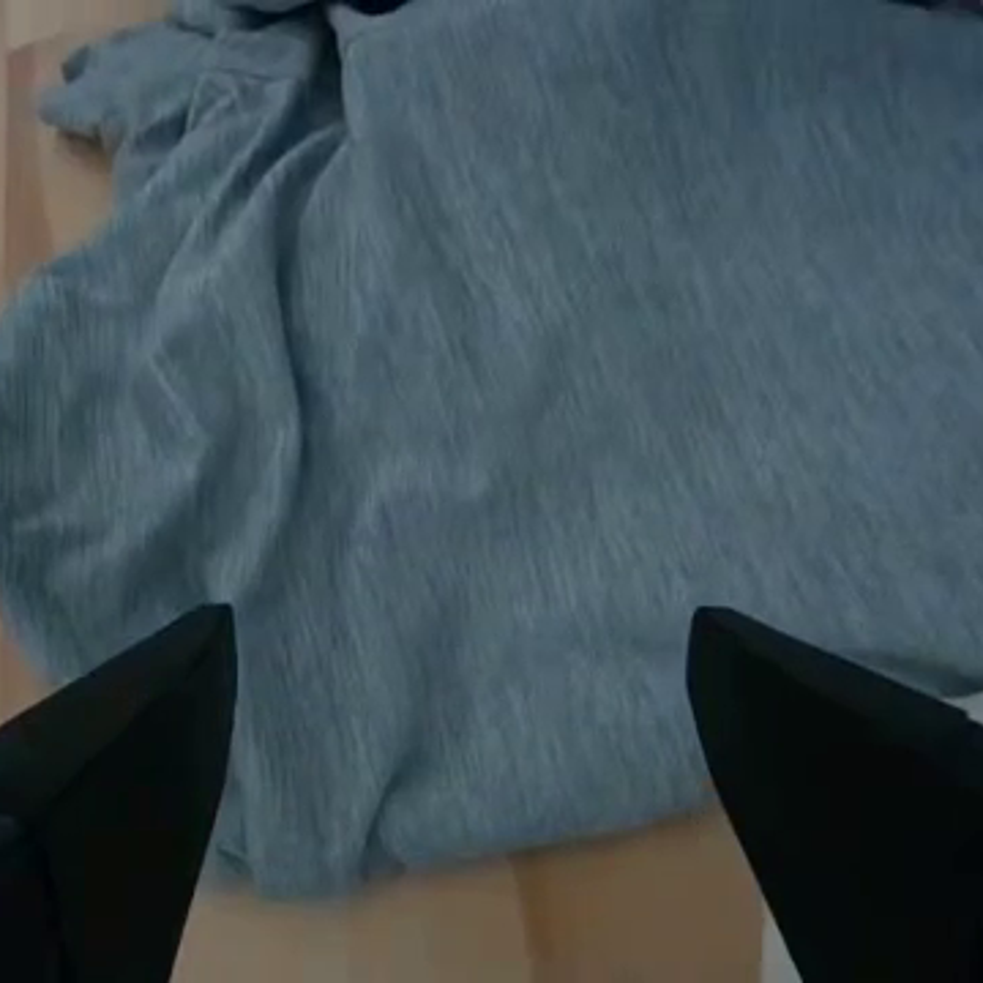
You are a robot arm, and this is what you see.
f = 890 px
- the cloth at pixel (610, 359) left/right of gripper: Right
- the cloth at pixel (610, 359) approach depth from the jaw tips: 14.8 cm
